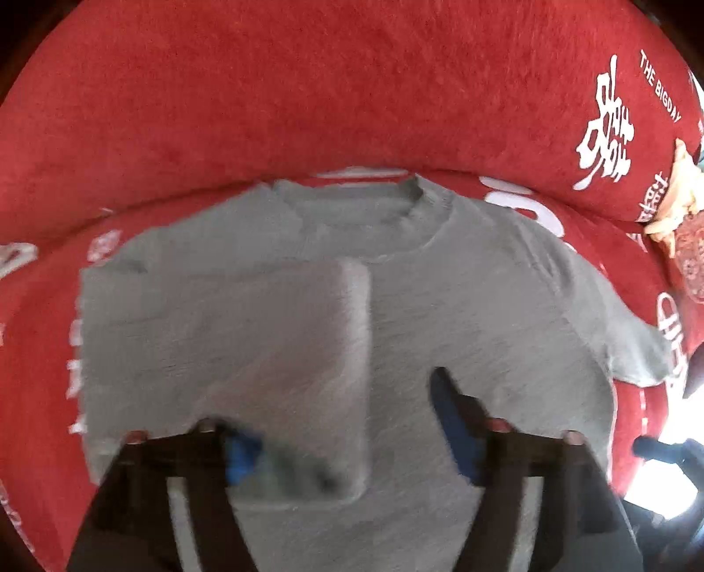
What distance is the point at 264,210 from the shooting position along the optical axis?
0.637ft

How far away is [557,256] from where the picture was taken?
0.705 ft

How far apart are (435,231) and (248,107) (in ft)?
0.57

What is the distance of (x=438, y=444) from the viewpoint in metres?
0.15

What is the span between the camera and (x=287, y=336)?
16.1 cm

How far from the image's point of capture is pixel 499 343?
0.580 feet

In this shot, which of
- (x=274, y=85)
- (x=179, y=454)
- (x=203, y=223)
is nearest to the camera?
(x=179, y=454)

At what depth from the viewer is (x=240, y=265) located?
17.7cm

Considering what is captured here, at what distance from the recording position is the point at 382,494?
5.18 inches

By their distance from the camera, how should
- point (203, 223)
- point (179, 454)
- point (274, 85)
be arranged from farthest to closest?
1. point (203, 223)
2. point (274, 85)
3. point (179, 454)

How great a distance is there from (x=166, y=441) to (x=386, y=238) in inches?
7.47

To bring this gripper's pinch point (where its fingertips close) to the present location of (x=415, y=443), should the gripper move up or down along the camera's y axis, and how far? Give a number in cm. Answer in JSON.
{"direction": "down", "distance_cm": 5.5}

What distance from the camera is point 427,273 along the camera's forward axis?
0.20 metres

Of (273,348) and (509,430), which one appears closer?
(509,430)

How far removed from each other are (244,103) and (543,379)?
0.29 metres

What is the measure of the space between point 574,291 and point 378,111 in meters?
0.25

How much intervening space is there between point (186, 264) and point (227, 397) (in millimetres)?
100

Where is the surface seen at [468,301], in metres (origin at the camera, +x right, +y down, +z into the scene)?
(0.087, 0.002, 0.189)

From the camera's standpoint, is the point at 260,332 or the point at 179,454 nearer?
the point at 179,454

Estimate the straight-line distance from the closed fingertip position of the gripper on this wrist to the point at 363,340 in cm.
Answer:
3.6

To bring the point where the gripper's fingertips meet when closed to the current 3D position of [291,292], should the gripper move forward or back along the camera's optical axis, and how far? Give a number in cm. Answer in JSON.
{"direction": "forward", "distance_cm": 4.3}

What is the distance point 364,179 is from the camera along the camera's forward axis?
23.5cm

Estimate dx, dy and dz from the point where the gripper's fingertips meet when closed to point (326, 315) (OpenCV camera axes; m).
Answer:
(-0.015, -0.024, 0.036)

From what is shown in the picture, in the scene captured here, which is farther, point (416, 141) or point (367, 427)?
point (416, 141)

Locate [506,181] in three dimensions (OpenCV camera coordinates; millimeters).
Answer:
(178, -135, 253)

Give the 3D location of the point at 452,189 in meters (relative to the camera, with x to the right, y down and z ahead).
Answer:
(0.098, -0.106, 0.235)

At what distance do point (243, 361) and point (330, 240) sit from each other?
4.12 inches
